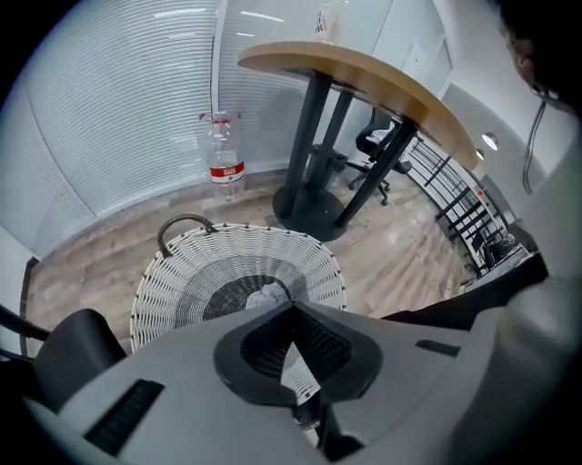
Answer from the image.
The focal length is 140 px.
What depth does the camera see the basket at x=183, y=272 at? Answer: I'd estimate 28.2 cm.
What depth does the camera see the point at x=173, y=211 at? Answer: I'd estimate 72.1 cm.
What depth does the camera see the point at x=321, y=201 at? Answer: I'd estimate 107.2 cm.
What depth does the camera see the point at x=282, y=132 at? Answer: I'd estimate 92.7 cm.
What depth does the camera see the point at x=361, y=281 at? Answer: I'd estimate 80.7 cm.
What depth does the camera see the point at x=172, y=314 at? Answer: I'd estimate 24.1 cm.
